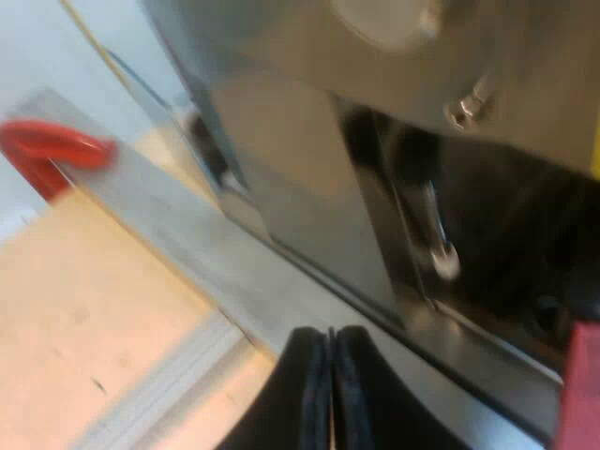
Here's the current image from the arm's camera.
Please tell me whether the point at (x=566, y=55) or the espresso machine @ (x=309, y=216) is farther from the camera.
espresso machine @ (x=309, y=216)
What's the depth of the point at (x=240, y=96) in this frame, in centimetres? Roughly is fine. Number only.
27
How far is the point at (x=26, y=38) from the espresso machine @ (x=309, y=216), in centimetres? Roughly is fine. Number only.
48
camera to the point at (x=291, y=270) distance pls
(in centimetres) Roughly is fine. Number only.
37
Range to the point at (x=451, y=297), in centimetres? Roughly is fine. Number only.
32
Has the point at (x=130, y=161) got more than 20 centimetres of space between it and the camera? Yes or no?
yes
